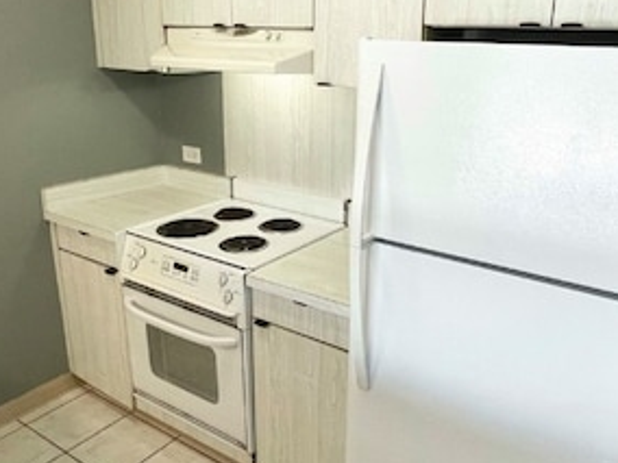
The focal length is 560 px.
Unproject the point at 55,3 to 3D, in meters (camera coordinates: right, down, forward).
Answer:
(-1.04, -0.97, 2.45)

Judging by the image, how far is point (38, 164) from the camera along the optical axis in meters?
2.57

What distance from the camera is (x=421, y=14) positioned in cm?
159

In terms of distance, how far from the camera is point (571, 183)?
110 cm

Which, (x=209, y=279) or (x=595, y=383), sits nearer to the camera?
(x=595, y=383)

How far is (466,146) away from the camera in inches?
48.6

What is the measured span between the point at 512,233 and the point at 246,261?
107cm

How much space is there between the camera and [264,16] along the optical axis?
1969 mm

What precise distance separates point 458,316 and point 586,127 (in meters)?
0.54

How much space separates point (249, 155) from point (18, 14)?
107 centimetres

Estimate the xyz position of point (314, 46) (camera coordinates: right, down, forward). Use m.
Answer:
(0.03, -0.63, 1.87)

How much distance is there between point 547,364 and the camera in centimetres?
123

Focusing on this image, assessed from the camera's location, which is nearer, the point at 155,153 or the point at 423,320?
the point at 423,320

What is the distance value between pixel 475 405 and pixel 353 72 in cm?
106

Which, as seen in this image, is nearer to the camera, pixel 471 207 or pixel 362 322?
pixel 471 207

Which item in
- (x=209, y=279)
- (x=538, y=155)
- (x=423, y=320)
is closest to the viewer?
(x=538, y=155)

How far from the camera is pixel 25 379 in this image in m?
2.75

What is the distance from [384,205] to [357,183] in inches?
3.4

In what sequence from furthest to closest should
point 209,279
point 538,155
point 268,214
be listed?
1. point 268,214
2. point 209,279
3. point 538,155

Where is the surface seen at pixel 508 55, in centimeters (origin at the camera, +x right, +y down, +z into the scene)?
(42, -37, 112)

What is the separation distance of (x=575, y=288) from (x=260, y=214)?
1.64m

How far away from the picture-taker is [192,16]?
219cm

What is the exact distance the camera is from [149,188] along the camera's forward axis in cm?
298
